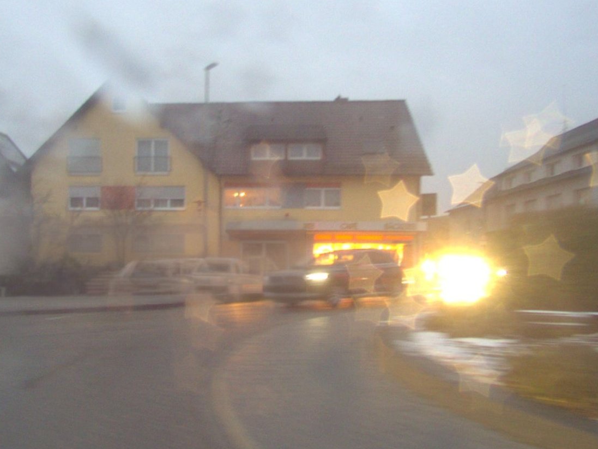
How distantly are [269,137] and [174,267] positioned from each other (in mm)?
9340

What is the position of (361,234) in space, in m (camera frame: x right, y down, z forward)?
(3.55, 0.56, 32.28)

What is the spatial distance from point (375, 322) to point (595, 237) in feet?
12.3

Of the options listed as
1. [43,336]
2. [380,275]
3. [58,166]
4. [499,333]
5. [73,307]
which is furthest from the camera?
[58,166]

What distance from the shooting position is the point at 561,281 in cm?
897

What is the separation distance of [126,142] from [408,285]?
21.2 m

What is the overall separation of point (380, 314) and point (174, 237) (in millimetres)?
22151

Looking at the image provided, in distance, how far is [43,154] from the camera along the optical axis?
104 ft

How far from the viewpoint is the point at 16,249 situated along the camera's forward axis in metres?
38.1

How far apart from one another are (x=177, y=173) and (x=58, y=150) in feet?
24.5

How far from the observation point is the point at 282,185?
3211cm

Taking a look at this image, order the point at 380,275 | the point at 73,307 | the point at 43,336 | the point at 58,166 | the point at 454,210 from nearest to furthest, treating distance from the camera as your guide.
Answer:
the point at 43,336, the point at 73,307, the point at 380,275, the point at 58,166, the point at 454,210

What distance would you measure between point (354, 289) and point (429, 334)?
25.0 feet

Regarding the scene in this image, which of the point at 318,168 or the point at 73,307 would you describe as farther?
the point at 318,168

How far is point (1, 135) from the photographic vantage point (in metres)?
44.8

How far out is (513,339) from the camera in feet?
23.9

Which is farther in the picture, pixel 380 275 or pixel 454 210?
pixel 454 210

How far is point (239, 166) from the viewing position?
1258 inches

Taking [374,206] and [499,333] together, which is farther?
[374,206]

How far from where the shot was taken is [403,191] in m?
32.5

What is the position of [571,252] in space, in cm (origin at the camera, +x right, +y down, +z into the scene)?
(405, 42, 863)

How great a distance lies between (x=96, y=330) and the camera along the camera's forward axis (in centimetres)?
1009

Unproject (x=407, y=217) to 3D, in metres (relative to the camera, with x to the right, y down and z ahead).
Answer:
(6.19, -0.36, 32.43)
